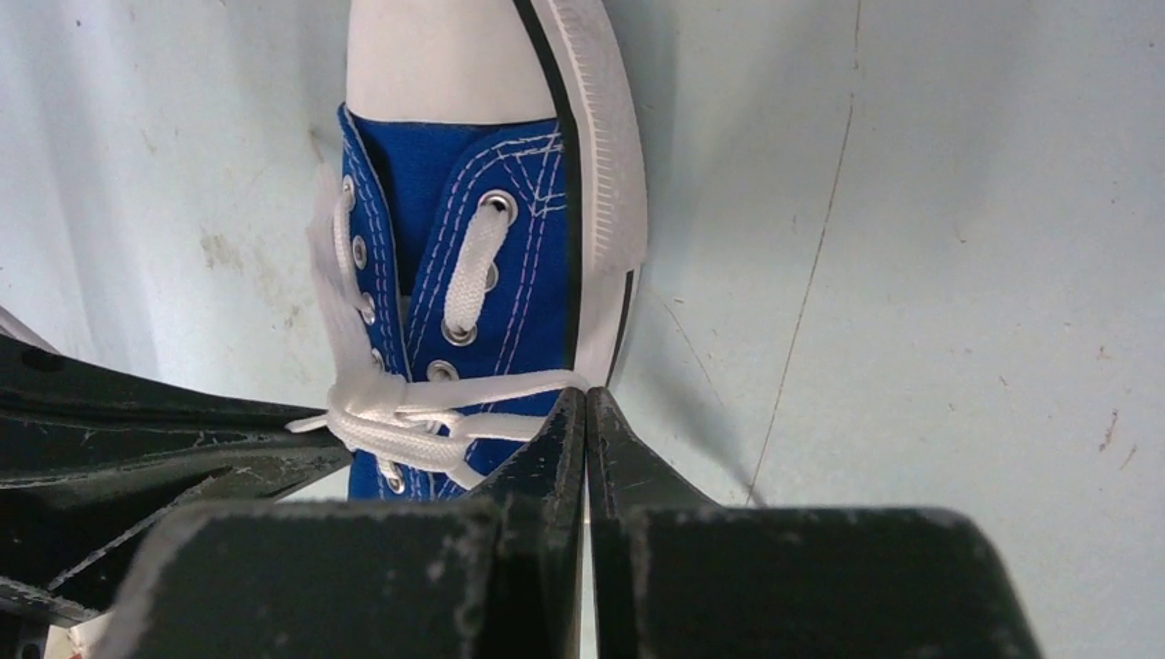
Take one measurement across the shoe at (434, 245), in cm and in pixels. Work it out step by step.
Physical span ≈ 9.5 cm
Opposite edges: (309, 235), (640, 262)
Span in pixels = sqrt((640 - 309)^2 + (262 - 235)^2) = 332 px
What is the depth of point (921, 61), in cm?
12.3
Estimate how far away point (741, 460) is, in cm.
17.4
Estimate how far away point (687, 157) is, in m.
0.156
